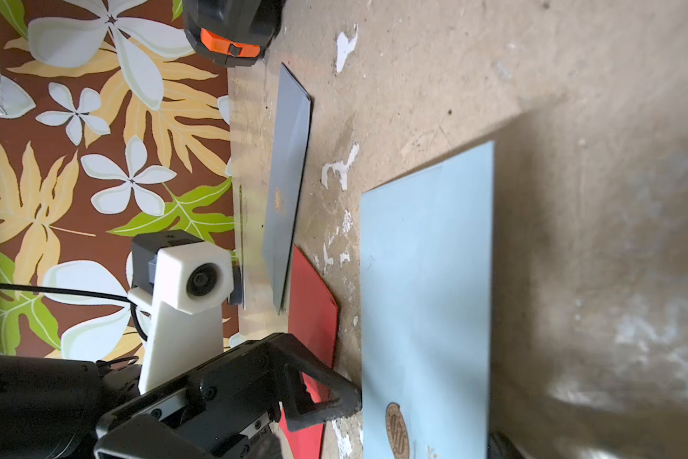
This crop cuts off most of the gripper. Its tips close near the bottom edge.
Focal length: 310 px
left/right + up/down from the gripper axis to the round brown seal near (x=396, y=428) 7 millimetres right; 45 millimetres down.
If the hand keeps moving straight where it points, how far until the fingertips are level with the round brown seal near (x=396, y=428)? 43 millimetres.
